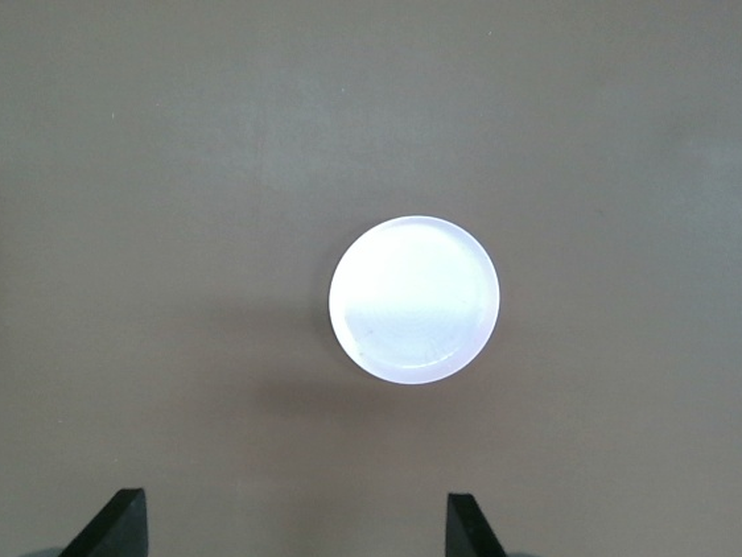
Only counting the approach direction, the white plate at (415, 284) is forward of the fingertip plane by 0.41 m.
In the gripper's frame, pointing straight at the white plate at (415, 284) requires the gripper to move up.
